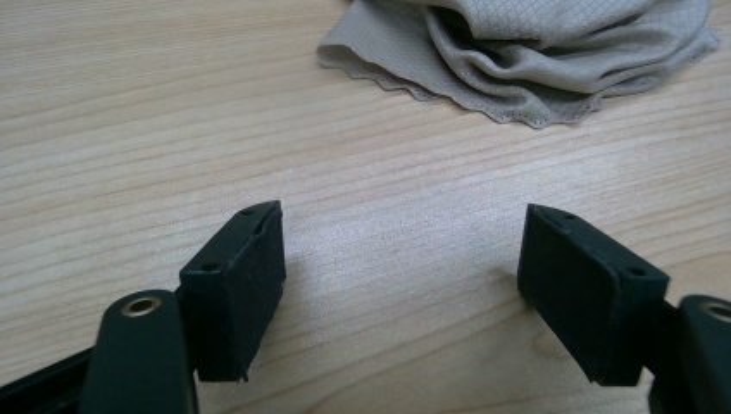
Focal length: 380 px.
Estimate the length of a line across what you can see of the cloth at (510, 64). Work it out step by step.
True span ≈ 14.5 cm
Endpoints: (324, 64), (685, 64)
Span in the image = 685 − 324 = 361 px
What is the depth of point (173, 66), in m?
0.148
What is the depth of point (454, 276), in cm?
10.5
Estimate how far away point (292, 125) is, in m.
0.133
